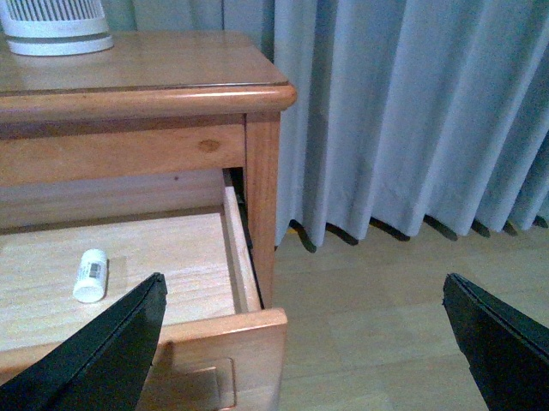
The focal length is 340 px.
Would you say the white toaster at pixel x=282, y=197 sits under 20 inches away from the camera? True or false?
Can't see any white toaster.
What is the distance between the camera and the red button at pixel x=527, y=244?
Red button not visible.
Quick one: depth of point x=51, y=148?
13.0 inches.
What distance separates the drawer at pixel x=242, y=265 from the camera?
12.2 inches.
